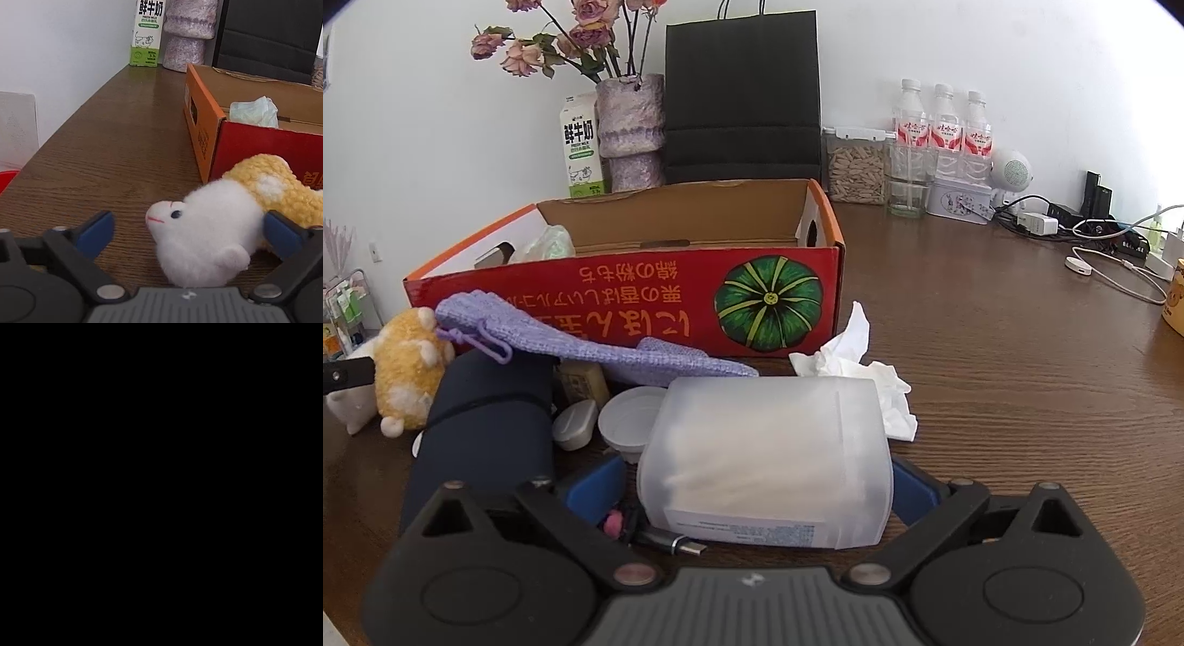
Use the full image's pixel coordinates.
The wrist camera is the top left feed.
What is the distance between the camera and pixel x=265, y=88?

405 mm.

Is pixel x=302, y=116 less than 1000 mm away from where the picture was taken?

Yes.

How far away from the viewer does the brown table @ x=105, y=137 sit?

310 mm.

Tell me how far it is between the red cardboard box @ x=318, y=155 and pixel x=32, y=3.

893 mm.

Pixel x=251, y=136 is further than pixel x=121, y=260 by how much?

30 mm.

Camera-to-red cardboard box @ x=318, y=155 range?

206 mm.

